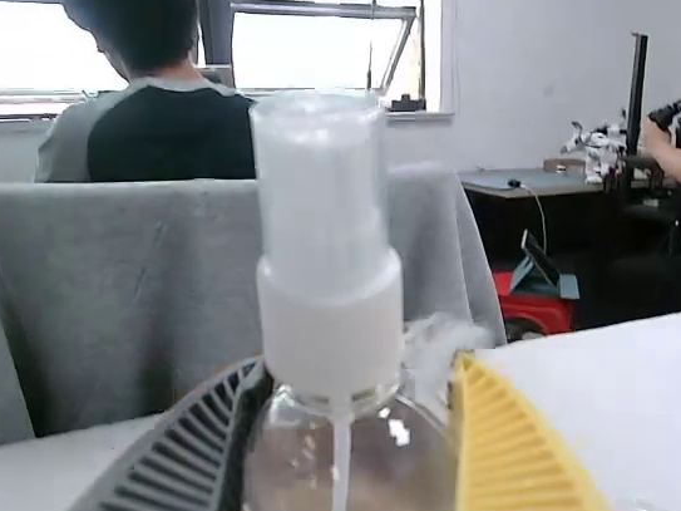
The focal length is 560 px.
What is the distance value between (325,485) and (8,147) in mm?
1935

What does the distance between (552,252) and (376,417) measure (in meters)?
1.899

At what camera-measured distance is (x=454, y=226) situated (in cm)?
57.2

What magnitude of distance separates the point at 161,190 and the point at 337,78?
188.5 cm

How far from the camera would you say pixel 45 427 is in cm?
50.0

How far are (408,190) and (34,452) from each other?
15.19 inches

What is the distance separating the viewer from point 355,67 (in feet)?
7.332

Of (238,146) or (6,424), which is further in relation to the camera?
(238,146)

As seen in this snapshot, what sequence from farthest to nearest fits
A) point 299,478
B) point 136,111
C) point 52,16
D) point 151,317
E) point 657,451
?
point 52,16 → point 136,111 → point 151,317 → point 657,451 → point 299,478

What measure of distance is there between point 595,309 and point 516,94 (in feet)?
3.593

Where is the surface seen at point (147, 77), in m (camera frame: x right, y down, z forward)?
(-0.276, -0.255, 0.808)

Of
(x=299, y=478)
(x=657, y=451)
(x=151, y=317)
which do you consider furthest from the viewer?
(x=151, y=317)

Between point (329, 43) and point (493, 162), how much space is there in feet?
2.755

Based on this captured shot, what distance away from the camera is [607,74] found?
8.049 feet

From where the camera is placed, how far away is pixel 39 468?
0.420m

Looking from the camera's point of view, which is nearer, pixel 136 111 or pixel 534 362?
pixel 534 362

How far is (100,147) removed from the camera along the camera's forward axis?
742 mm

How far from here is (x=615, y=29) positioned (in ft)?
7.948

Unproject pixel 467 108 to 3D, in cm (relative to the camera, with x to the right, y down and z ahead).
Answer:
(51.8, -60.1, 231.8)

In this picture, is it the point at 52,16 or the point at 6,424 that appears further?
the point at 52,16

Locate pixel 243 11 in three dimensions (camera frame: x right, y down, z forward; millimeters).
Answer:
(-356, -896, 2080)

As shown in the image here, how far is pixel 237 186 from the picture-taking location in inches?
18.71

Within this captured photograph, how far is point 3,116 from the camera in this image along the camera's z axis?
1.832 m
